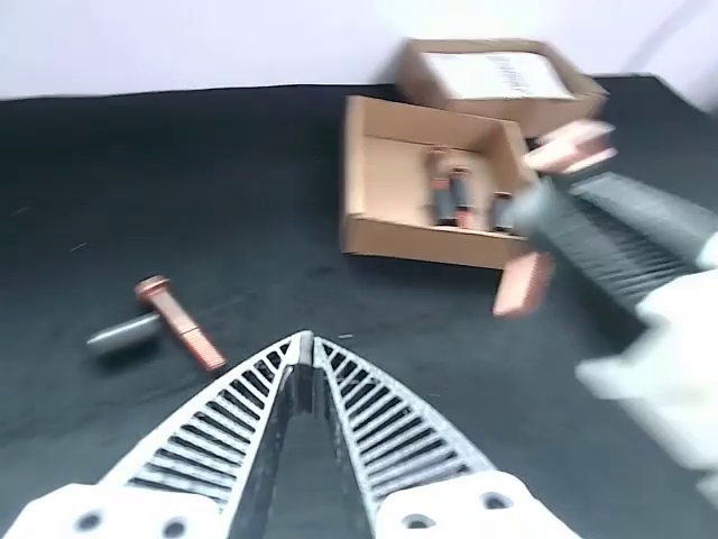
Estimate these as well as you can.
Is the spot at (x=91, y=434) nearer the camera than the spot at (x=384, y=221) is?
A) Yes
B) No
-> A)
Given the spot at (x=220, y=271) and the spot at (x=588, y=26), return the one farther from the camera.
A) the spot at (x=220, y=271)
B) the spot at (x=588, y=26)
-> B)
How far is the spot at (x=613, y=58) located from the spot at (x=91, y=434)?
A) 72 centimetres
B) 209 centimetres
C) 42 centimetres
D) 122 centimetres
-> A)
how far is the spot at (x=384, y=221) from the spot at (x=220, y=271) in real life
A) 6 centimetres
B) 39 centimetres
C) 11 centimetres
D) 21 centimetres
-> C)
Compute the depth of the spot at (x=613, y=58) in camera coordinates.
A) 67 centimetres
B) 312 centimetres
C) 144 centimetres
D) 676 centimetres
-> A)
